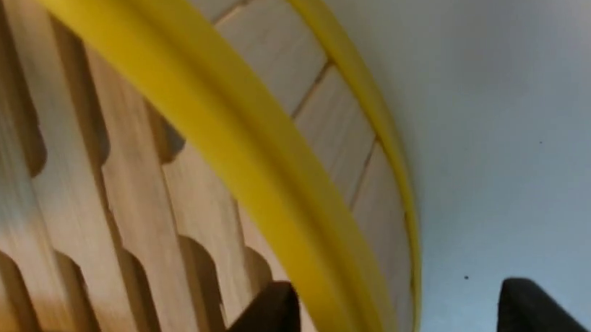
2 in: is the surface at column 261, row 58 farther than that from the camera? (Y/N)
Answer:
Y
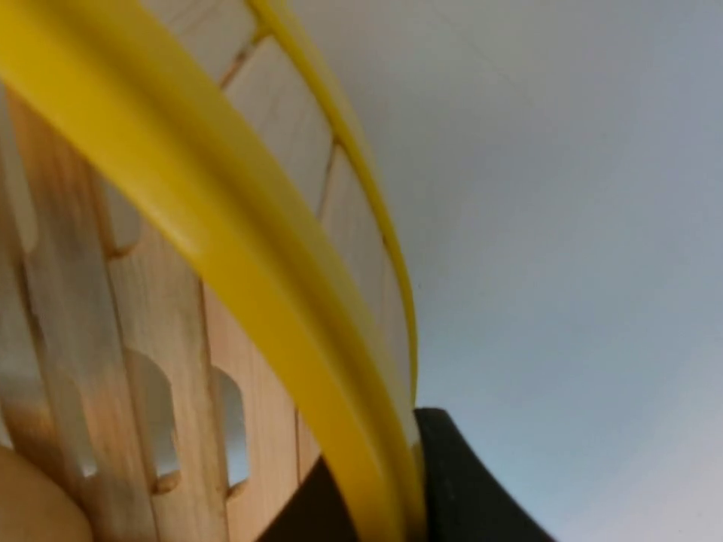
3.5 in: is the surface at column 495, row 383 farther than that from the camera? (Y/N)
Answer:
Y
